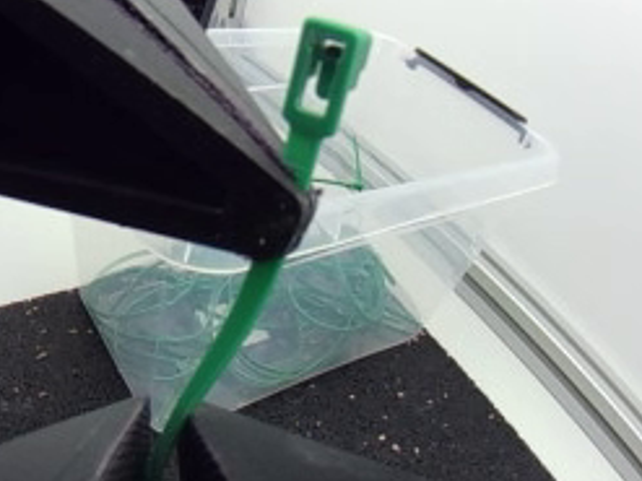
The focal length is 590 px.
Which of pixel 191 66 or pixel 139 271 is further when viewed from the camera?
pixel 139 271

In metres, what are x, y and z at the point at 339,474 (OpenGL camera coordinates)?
(0.003, -0.024, -0.059)

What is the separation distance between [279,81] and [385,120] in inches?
4.17

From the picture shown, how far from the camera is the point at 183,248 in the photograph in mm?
201

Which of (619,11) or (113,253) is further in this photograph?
(619,11)

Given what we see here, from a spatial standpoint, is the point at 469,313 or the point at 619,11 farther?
the point at 469,313

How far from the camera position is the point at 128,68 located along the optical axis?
7.1 cm

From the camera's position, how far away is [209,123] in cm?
7.3

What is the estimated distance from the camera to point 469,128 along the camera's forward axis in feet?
1.36

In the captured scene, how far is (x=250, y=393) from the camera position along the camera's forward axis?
0.35m

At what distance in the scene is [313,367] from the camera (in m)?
0.38

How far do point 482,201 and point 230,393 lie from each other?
0.18 metres

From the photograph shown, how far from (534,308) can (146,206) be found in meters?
0.48

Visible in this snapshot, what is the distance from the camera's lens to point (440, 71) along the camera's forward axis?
0.42 m

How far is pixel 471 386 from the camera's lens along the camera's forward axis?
435mm

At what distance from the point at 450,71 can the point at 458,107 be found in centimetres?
2.7

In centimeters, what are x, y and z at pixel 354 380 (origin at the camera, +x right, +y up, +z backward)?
(2.6, -9.7, -40.5)
